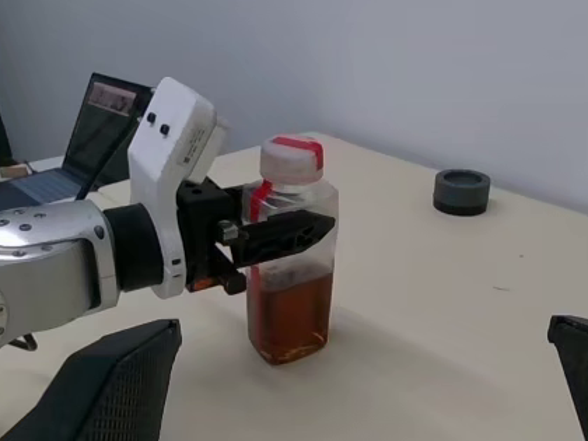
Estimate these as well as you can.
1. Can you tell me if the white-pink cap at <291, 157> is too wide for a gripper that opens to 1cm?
yes
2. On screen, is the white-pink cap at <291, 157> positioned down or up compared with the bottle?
up
